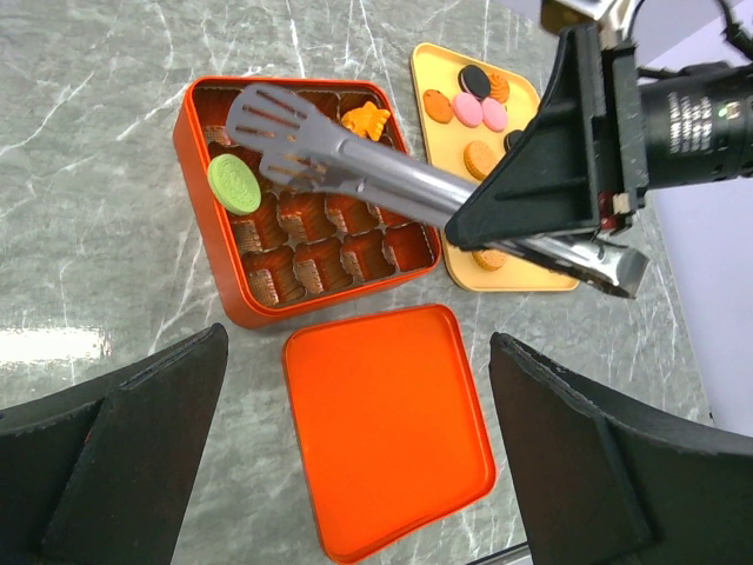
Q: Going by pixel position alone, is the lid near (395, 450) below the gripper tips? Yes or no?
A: Yes
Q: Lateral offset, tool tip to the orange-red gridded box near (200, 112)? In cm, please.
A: Left by 13.4 cm
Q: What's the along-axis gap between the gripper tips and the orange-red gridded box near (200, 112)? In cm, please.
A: 25.0 cm
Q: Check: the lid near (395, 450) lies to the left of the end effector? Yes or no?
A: No
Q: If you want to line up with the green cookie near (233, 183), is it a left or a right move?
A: Left
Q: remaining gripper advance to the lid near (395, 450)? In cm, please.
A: 6.3 cm
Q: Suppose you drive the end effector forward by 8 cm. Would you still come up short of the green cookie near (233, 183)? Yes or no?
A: Yes
